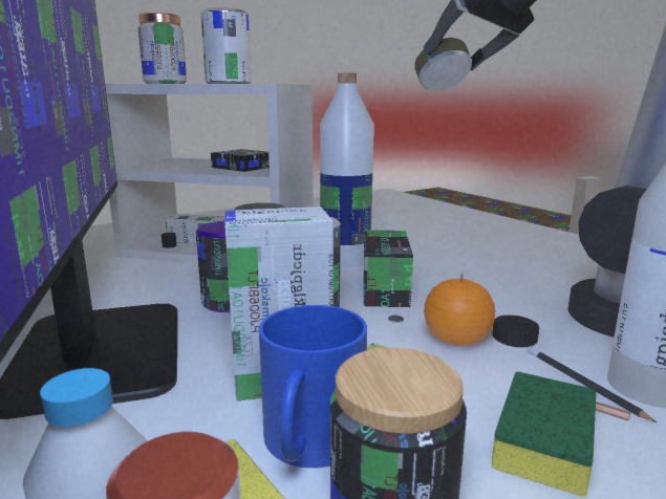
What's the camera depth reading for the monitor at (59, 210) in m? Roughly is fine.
Approximately 0.44m.
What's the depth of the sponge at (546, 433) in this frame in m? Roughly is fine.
Approximately 0.39m.
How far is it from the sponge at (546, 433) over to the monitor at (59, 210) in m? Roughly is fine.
Approximately 0.43m.
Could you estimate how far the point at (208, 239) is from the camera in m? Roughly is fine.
Approximately 0.65m.
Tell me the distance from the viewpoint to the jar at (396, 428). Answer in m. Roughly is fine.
Approximately 0.30m.
